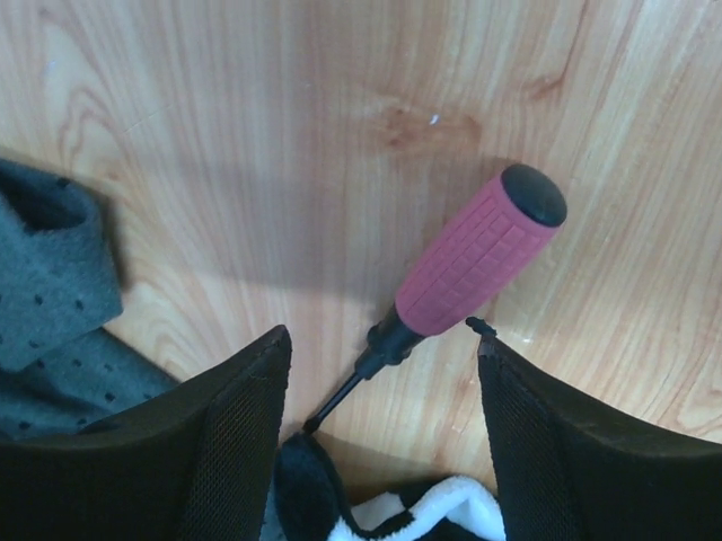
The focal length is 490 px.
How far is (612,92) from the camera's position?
10.7 cm

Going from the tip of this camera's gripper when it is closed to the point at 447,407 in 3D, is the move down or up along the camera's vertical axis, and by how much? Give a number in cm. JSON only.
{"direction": "down", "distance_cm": 3.5}

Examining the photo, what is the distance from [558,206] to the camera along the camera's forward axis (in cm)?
11.2

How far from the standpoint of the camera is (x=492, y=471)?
0.22 m

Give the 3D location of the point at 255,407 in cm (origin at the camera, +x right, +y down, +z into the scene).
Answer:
(-2.3, 3.0, 10.8)

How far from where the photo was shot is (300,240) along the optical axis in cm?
15.7

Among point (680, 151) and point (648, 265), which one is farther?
point (648, 265)

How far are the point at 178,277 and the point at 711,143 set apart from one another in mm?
168

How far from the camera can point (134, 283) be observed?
0.19 meters

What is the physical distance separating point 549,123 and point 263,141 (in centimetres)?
7.6

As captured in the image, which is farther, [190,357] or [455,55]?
[190,357]

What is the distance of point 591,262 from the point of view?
136mm

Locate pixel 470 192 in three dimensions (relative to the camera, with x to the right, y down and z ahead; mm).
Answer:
(30, -21, 131)

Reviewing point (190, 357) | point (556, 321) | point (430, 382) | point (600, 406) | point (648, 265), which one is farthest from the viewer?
point (190, 357)

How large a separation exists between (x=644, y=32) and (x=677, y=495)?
0.304ft

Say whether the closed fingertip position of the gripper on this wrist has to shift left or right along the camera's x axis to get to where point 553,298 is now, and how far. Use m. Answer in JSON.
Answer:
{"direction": "right", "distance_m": 0.053}

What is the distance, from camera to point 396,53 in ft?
0.37

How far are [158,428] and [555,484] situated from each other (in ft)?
0.20

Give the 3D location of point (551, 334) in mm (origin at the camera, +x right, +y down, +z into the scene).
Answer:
(63, 21, 157)

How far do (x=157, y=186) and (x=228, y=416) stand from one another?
93mm

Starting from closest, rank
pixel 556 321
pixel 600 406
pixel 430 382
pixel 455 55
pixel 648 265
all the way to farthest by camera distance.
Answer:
pixel 600 406 < pixel 455 55 < pixel 648 265 < pixel 556 321 < pixel 430 382

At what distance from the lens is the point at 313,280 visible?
6.54 inches

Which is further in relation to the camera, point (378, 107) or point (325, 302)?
point (325, 302)

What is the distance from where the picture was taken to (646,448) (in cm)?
5.9

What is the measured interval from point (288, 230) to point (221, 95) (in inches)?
1.73

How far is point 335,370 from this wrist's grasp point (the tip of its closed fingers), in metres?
0.05

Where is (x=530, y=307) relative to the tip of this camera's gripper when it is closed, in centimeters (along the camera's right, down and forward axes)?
(4.7, -0.8, 0.2)
